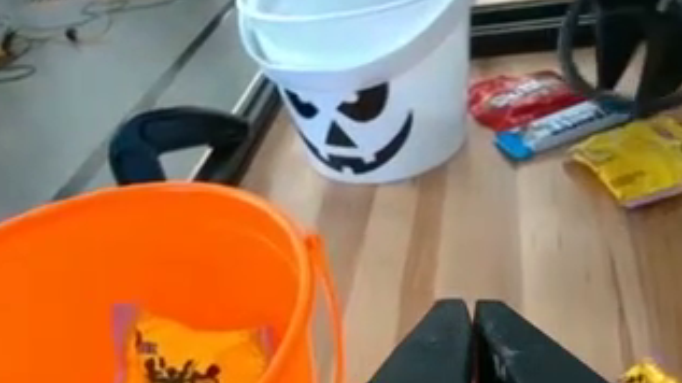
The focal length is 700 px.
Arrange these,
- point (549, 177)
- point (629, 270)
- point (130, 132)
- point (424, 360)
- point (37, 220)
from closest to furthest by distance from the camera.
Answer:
point (424, 360) → point (37, 220) → point (629, 270) → point (549, 177) → point (130, 132)

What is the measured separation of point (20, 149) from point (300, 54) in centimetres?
271.2

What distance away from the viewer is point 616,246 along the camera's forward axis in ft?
1.134

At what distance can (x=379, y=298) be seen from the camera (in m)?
0.352

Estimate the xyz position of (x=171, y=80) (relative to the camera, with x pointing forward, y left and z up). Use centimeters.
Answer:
(309.6, 71.9, 47.3)

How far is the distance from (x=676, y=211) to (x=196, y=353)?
25.7cm

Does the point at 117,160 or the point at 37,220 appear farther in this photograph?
the point at 117,160

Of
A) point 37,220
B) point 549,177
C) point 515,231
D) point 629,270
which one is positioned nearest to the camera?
point 37,220

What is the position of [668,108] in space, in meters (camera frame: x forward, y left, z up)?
(0.402, -0.196, 0.050)

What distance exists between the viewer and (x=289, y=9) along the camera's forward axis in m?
0.477

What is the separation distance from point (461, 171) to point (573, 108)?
3.65 inches

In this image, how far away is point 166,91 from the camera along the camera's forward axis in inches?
118.45

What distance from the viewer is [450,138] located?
44.3 centimetres

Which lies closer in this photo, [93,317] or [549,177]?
[93,317]

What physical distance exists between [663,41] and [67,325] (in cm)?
33.0

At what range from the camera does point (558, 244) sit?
0.357 metres

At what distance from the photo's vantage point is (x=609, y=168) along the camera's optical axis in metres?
0.387

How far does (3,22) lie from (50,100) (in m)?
1.447

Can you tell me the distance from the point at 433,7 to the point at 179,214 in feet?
0.651

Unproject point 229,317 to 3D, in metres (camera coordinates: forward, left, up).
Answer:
(0.261, 0.040, -0.047)

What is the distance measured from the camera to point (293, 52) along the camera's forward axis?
0.397 meters

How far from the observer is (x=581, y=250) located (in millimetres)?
348
